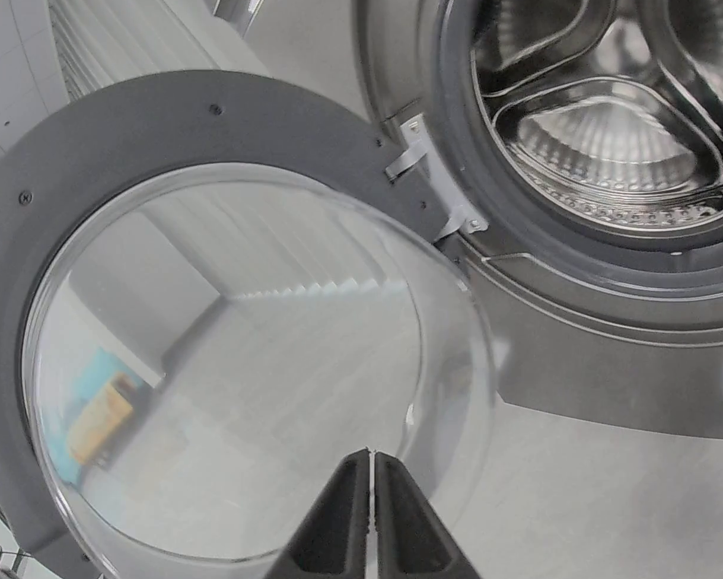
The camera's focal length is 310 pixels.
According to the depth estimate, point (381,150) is twenty-six centimetres from the camera.
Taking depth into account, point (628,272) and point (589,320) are seven centimetres apart.
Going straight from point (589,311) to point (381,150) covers twenty-six centimetres.
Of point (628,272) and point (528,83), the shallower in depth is point (628,272).
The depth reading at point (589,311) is twenty-eight centimetres.
